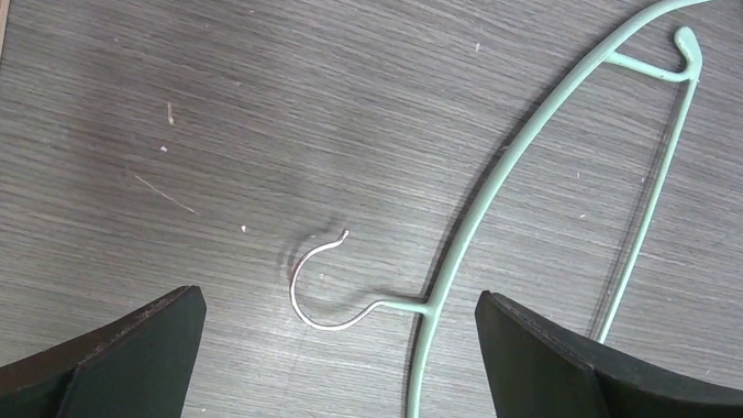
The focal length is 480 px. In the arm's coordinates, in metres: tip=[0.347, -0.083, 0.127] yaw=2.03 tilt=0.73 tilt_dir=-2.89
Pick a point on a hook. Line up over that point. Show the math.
Hook: pixel (295, 289)
Where the gripper would land: (305, 250)
Offset right in the image ≈ -0.004 m
Offset up in the image ≈ -0.025 m
Image right, in the arm's axes = (cos(yaw), sin(yaw)) = (cos(2.03), sin(2.03)) = (-0.443, 0.896)
Image up, in the arm's axes = (-sin(yaw), cos(yaw)) = (-0.896, -0.443)
Move = offset right × image right + offset up × image up = -0.004 × (-0.443, 0.896) + (-0.025) × (-0.896, -0.443) = (0.024, 0.007) m
New position = tip + move = (0.347, -0.083) + (0.024, 0.007) = (0.371, -0.076) m
Length of the move = √(0.024² + 0.007²) = 0.025 m
Lined up before moving (within 0.02 m)? 0.025 ≥ 0.02, so no
